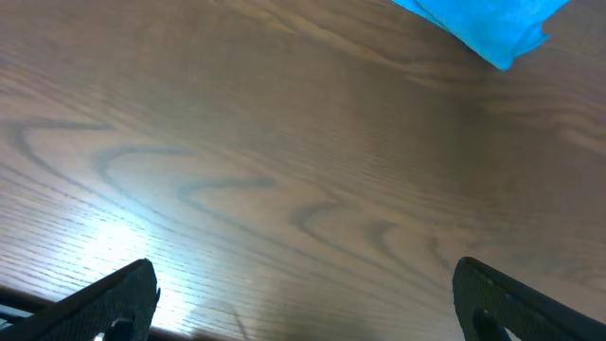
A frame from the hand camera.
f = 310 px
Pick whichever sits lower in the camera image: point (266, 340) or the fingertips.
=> point (266, 340)
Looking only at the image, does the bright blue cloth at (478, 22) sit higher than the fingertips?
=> yes
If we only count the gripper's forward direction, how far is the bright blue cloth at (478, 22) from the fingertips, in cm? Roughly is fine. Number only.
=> 33
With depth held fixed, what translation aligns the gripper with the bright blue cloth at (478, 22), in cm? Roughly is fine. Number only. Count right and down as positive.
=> 21, -8
